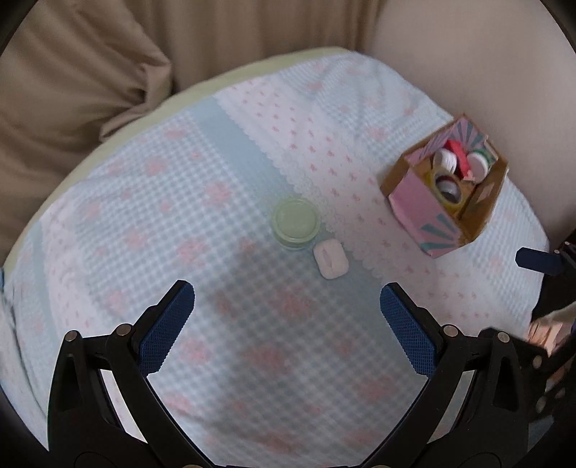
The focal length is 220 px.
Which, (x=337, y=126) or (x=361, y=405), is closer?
(x=361, y=405)

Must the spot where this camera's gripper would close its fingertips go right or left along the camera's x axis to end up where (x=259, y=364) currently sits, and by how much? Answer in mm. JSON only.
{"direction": "left", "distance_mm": 39}

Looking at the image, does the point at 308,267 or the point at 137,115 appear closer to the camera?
the point at 308,267

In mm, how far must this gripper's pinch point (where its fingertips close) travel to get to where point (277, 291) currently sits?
181

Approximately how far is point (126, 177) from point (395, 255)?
544 millimetres

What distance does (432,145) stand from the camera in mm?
346

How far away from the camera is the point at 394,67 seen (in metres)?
0.664

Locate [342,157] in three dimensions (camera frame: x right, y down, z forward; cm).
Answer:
(10.5, -13.9, 40.8)

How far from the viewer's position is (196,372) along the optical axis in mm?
246

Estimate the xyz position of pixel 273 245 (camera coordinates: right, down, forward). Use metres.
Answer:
(-0.022, 0.024, 0.331)

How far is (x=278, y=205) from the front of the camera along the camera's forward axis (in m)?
0.337

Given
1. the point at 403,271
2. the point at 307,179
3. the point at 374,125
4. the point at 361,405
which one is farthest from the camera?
the point at 374,125

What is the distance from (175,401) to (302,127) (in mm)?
551

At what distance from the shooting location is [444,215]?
0.840 feet

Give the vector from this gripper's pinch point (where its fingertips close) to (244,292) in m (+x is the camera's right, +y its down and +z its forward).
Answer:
(-0.061, 0.054, 0.170)

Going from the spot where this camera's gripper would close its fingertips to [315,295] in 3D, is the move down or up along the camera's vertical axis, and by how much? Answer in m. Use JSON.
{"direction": "down", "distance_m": 0.059}

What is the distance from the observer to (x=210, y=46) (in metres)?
0.417

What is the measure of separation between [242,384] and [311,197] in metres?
0.308

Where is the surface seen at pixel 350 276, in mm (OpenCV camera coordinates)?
(92, 70, 315)

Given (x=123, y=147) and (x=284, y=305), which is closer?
(x=284, y=305)

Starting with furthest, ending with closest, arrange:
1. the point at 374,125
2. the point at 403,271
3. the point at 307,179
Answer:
1. the point at 374,125
2. the point at 307,179
3. the point at 403,271

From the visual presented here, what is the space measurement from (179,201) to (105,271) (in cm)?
19.6

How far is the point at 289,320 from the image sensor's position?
0.287 m

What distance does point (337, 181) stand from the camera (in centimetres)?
38.5

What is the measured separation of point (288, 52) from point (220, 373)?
0.893 m

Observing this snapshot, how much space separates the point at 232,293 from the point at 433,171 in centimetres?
42.9

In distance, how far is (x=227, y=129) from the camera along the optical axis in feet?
1.407
